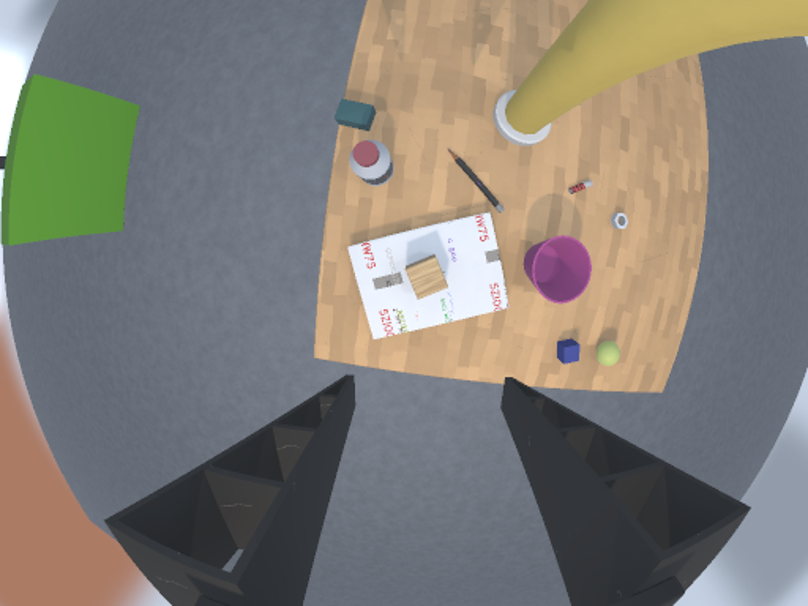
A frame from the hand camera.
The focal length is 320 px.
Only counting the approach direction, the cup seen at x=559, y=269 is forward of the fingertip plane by 13 in.
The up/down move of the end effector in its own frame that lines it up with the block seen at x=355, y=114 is 10 in up.
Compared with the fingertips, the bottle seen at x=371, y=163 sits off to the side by 2 in left.
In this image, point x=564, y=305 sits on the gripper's right.
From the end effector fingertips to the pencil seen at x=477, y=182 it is 14 in.
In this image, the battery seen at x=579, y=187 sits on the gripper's right.
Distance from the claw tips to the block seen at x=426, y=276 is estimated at 11 in.
